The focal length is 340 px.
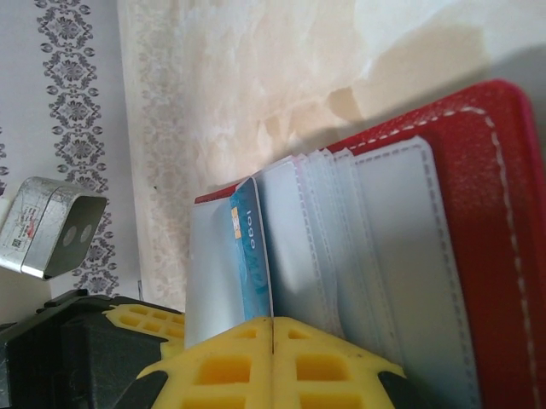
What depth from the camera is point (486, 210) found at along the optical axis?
5.1 centimetres

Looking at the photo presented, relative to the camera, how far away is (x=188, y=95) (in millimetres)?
199

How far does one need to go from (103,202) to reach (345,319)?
152mm

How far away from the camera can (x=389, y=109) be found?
7.0 centimetres

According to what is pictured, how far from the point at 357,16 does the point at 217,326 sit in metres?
0.112

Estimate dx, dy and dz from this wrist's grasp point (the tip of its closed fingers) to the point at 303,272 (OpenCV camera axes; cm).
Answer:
(0.8, -1.7, 0.0)

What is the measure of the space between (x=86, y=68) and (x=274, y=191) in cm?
54.5

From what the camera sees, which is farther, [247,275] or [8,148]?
[8,148]

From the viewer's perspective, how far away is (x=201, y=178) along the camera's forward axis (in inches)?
7.63

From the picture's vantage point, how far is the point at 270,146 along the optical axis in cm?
11.7

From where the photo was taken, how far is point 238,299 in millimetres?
122

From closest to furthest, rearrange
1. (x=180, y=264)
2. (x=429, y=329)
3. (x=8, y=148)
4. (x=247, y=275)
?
(x=429, y=329), (x=247, y=275), (x=180, y=264), (x=8, y=148)

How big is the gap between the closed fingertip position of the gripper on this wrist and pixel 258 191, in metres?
0.045

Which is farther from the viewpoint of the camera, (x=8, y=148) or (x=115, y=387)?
(x=8, y=148)

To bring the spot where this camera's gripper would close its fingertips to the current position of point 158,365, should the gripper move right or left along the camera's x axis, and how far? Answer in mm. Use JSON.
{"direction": "left", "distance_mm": 24}

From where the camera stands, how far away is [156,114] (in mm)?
294

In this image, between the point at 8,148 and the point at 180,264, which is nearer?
the point at 180,264

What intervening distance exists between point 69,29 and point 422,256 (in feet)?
2.008

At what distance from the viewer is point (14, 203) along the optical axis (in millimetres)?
143

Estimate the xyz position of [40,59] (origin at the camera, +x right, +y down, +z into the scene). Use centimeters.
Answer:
(-34.1, -21.9, 48.7)

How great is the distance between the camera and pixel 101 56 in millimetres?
521

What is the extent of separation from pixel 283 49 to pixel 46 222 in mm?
123

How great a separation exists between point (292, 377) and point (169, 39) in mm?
235

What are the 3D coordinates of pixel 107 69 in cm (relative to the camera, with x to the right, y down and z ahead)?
(-26.3, -22.0, 52.7)

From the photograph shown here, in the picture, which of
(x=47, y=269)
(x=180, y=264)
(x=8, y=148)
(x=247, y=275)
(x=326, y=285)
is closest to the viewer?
(x=326, y=285)

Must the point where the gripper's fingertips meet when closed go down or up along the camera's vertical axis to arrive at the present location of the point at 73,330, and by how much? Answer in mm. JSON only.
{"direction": "down", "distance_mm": 20}

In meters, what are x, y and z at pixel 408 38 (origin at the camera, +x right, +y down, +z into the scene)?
(0.026, -0.033, 0.064)
